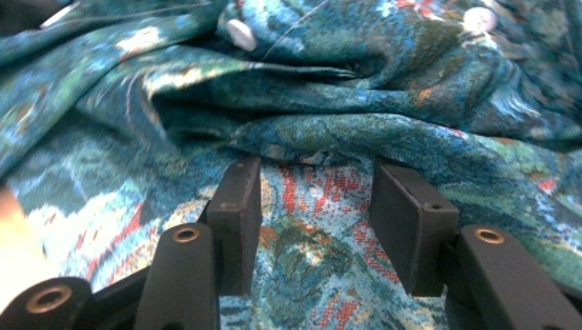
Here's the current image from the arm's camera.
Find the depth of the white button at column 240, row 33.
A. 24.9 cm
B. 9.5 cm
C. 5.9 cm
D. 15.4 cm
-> B
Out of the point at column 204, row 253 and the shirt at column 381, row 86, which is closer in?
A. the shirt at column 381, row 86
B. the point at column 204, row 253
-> B
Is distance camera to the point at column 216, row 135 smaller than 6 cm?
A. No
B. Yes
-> A
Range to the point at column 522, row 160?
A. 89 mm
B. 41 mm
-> A
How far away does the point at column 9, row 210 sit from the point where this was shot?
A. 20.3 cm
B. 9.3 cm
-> B
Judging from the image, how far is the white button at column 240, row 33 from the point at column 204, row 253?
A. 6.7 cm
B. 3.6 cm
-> A
